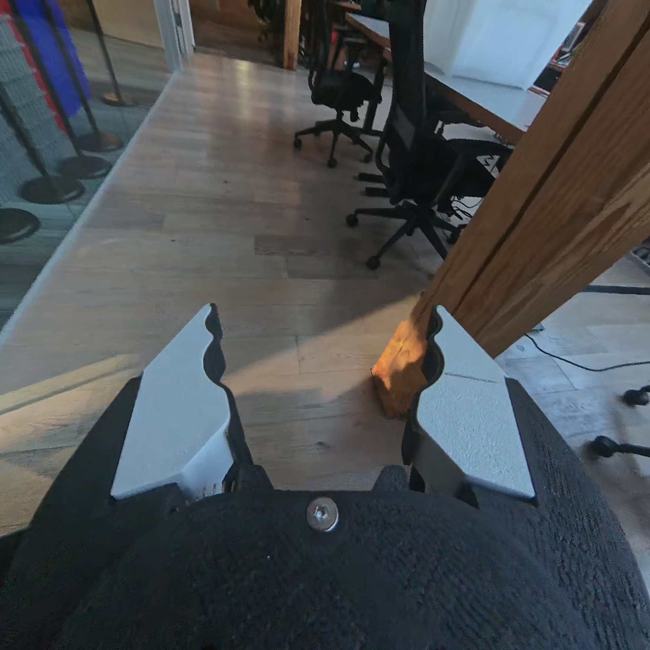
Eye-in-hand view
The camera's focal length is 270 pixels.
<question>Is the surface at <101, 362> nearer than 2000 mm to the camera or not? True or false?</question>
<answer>true</answer>
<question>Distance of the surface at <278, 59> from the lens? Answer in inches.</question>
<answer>Its depth is about 165.4 in.</answer>
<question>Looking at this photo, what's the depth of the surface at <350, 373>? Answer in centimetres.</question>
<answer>Its depth is about 103.0 cm.</answer>
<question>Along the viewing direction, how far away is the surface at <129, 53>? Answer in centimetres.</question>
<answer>I'd estimate 281.3 cm.</answer>
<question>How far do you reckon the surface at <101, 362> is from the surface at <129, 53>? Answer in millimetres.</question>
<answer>Looks like 3715 mm.</answer>
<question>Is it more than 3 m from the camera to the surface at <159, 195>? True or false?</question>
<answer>false</answer>
